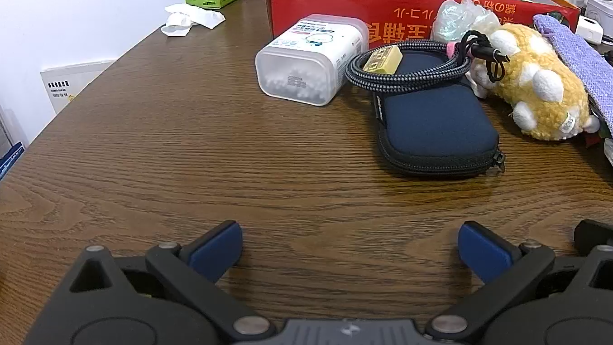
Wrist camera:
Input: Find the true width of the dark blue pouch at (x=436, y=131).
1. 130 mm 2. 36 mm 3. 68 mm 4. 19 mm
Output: 3.
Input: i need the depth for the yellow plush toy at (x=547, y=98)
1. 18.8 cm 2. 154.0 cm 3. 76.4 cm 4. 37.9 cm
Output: 1.
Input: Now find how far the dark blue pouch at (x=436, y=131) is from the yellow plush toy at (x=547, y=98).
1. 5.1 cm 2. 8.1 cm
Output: 2.
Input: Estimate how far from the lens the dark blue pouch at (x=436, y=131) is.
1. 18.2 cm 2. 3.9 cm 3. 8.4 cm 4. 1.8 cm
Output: 1.
